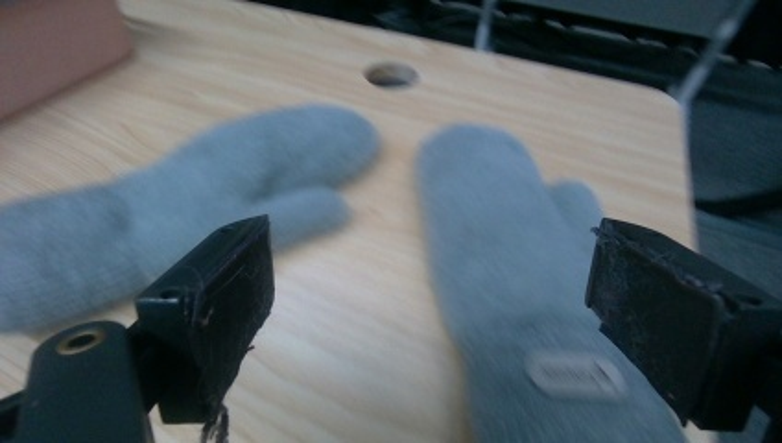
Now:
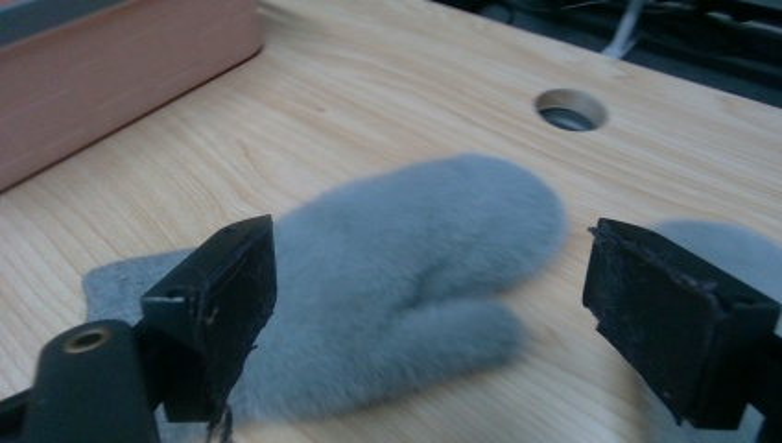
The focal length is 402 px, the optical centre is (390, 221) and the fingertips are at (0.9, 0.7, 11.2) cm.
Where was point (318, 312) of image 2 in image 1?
[189, 204]
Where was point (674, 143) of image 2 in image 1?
[463, 89]
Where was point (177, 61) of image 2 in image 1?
[52, 63]
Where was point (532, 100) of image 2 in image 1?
[361, 71]
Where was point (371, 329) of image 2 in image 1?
[231, 208]
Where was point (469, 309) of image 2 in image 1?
[304, 194]
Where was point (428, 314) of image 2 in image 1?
[275, 201]
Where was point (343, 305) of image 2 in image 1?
[209, 196]
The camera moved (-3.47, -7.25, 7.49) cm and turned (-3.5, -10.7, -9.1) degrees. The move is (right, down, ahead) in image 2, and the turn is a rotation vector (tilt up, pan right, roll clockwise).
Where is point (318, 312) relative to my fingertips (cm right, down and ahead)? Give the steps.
Same point in image 1: (189, 204)
Lens distortion: small
Corrected for the turn = (189, 204) rotated by (3.5, 10.7, 9.1) degrees = (281, 157)
Parallax in y = 157 - 312 = -155 px
Pixels from centre = 157 - 221 = -64 px
Depth = (focal length * move down - pixels from centre * move ahead) / parallax = (402 * (-7.25) - (-64) * 7.49) / (-155) = (-2914.5 - (-479.36)) / (-155) = -2435.14 / (-155) = 15.7 cm
Right of the camera = (x - centre x) * depth / focal length = (318 - 390) * 15.7 / 402 = -2.8 cm
Down from the camera = (y - centre y) * depth / focal length = (312 - 221) * 15.7 / 402 = 3.6 cm
From the fingertips = (right, down, depth) - fingertips = (-2.8, 3.6, 15.7) - (0.9, 0.7, 11.2) = (-3.7, 2.9, 4.5) cm
If I closed now, would that point be between the fingertips? no
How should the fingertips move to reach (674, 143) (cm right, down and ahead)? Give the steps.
Same point in image 1: (463, 89)
Lens distortion: small
Corrected for the turn = (463, 89) rotated by (3.5, 10.7, 9.1) degrees = (571, 73)
Parallax in x = 571 - 674 = -103 px
Pixels from centre = 571 - 390 = 181 px
Depth = (focal length * move right - pixels from centre * move ahead) / parallax = (402 * (-3.47) - 181 * 7.49) / (-103) = (-1394.94 - 1355.69) / (-103) = -2750.63 / (-103) = 26.7 cm
Right of the camera = (x - centre x) * depth / focal length = (674 - 390) * 26.7 / 402 = 18.9 cm
Down from the camera = (y - centre y) * depth / focal length = (143 - 221) * 26.7 / 402 = -5.2 cm
From the fingertips = (right, down, depth) - fingertips = (18.9, -5.2, 26.7) - (0.9, 0.7, 11.2) = (18.0, -5.9, 15.5) cm
If I closed now, would that point be between the fingertips? no
